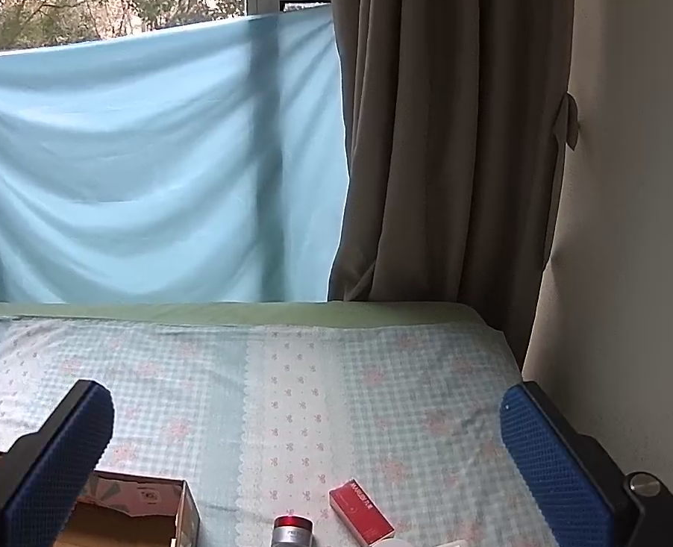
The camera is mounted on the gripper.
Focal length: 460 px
Measured from the camera, pixel (409, 86) is 78.5 cm away.
Between pixel (274, 142) and pixel (186, 296), the nearer to the camera turns out to be pixel (274, 142).
Of the pair pixel (61, 338) and pixel (325, 461), the one farther out is pixel (61, 338).
Seen from the camera, pixel (189, 336) lies at a depth of 91.1 cm.
